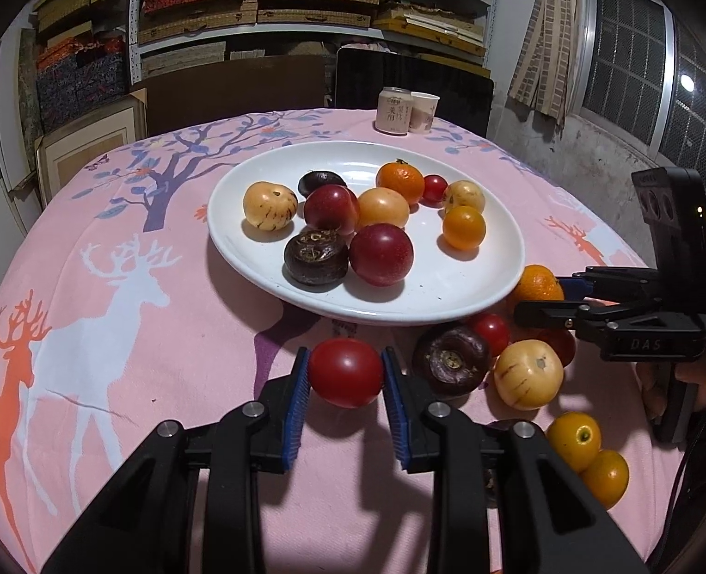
distance from camera to the spot at pixel (403, 136)? Give it in m. No need to be exact. Answer in JSON. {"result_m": 0.48}
distance from camera to the spot at pixel (271, 320)? Give it in m. No need to be exact. Answer in JSON. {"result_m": 0.16}
distance from camera to the spot at pixel (286, 132)? Give it in m. No need to be exact. Answer in JSON. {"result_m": 0.42}
distance from camera to the spot at pixel (244, 145)? Give it in m. No need to be exact. Answer in JSON. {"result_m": 0.37}
